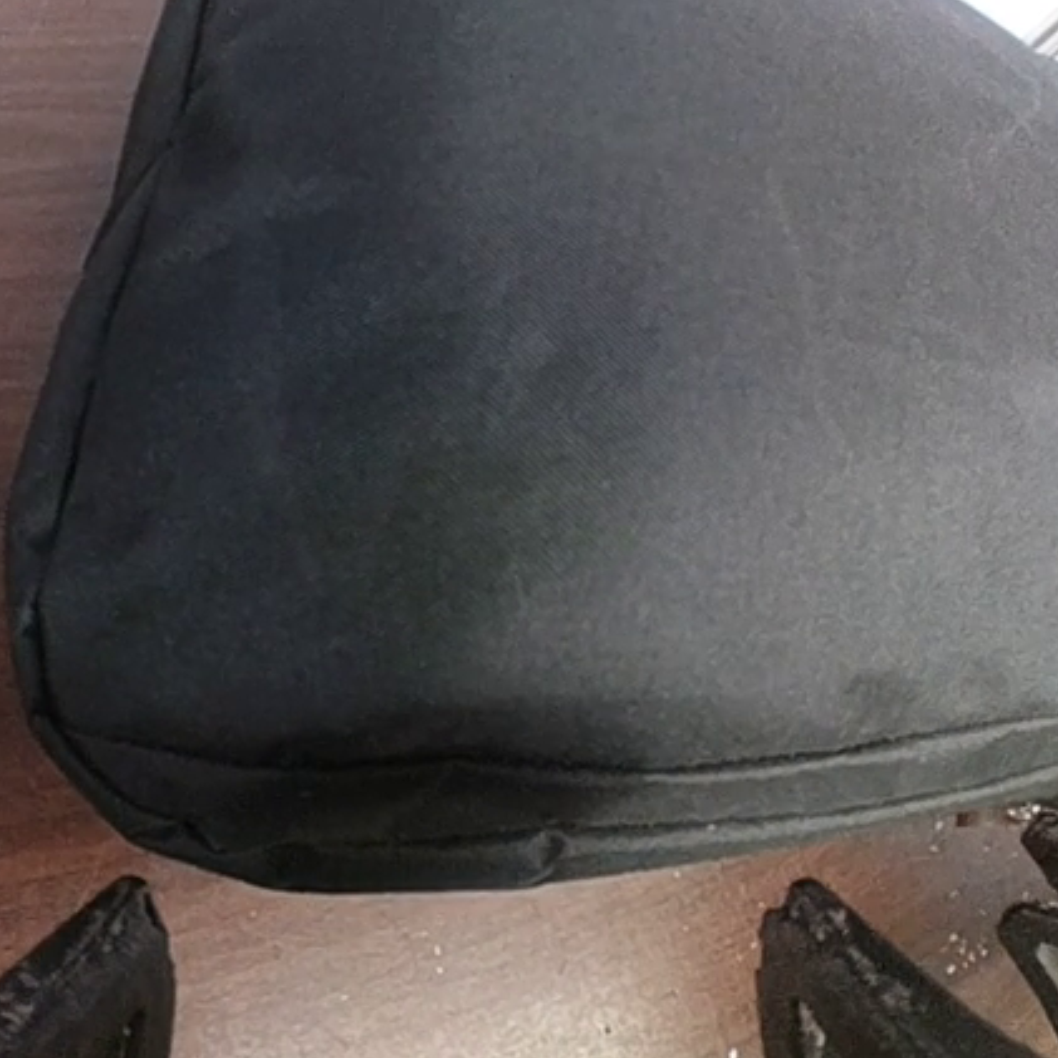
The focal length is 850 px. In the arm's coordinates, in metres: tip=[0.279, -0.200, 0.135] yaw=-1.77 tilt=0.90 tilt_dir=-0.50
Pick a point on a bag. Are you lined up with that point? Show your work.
Bag: pixel (634, 400)
Spot straight below the gripper: (380, 911)
Gap right in the image ≈ 0.019 m
Gap up in the image ≈ 0.069 m
Image right, in the arm's axes = (cos(yaw), sin(yaw)) = (cos(-1.77), sin(-1.77)) = (-0.198, -0.980)
Image up, in the arm's axes = (-sin(yaw), cos(yaw)) = (0.980, -0.198)
Move = gap right · image right + gap up · image up = 0.019 · (-0.198, -0.980) + 0.069 · (0.980, -0.198) = (0.064, -0.032) m
Goal = tip + move = (0.279, -0.200) + (0.064, -0.032) = (0.343, -0.232) m
Length of the move = √(0.064² + (-0.032)²) = 0.072 m
Lined up (within 0.02 m)? 0.072 ≥ 0.02, so no
